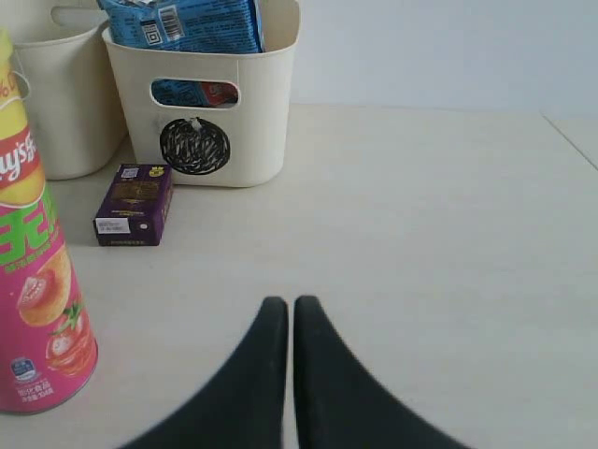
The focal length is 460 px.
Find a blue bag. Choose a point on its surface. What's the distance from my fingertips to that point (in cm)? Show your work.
Where the fingertips would meet: at (295, 327), depth ≈ 12.0 cm
Blue bag: at (182, 22), depth ≈ 41.7 cm
Forward = object depth − fingertip depth = 41.7 − 12.0 = 29.7 cm
Right of the fingertips ≈ -10.3 cm
Down from the fingertips ≈ -19.5 cm
Total distance = √(forward² + right² + down²) = √(29.7² + (-10.3)² + (-19.5)²) = 37.0 cm
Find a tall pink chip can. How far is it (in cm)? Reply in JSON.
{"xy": [33, 282], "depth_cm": 22.7}
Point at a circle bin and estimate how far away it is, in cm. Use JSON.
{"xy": [272, 112], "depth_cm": 43.3}
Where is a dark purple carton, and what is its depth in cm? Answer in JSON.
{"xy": [135, 205], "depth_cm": 39.7}
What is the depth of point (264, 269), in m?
0.38
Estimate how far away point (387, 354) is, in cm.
31.6
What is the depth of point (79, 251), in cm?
39.0
